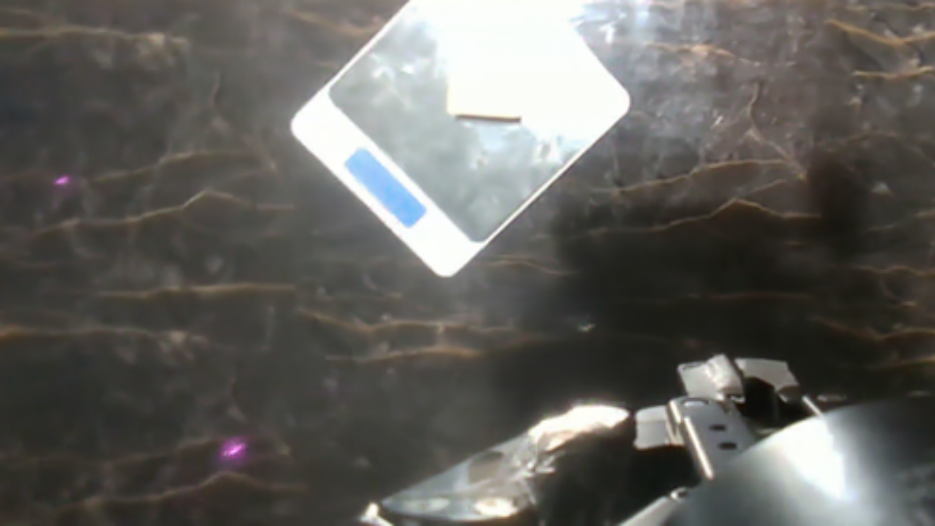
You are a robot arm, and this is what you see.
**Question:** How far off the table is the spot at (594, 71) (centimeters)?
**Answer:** ~0.0 cm

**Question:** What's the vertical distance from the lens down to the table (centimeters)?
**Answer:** ~41.4 cm

